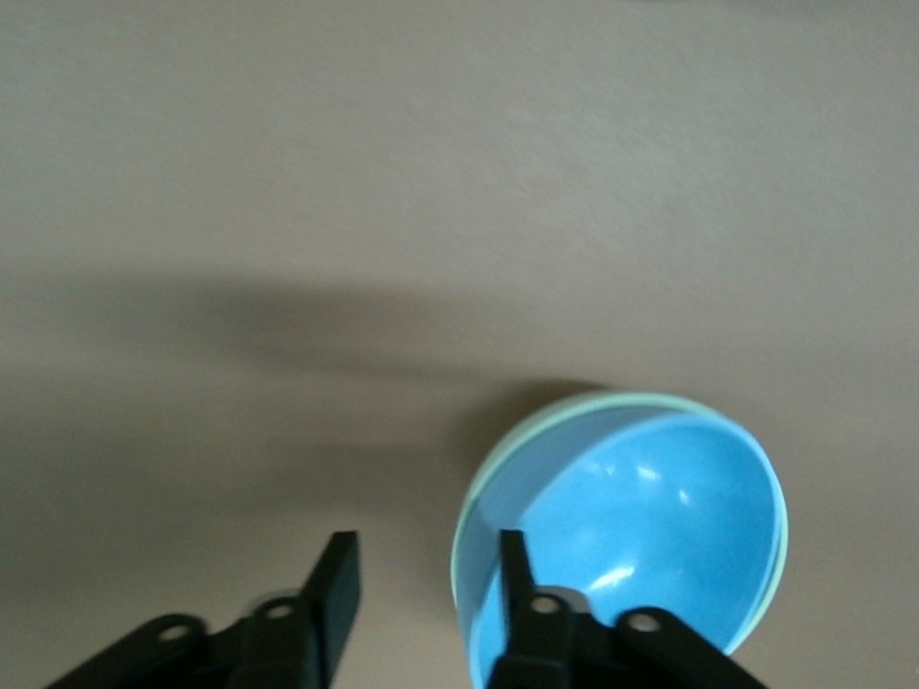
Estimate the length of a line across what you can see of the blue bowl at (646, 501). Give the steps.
True size ≈ 12.7 cm
Opposite edges: (452, 553), (784, 505)
Size in the image = sqrt((784 - 452)^2 + (553 - 505)^2) = 335 px
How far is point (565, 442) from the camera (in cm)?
19.3
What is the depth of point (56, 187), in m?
0.23
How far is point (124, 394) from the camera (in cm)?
24.6
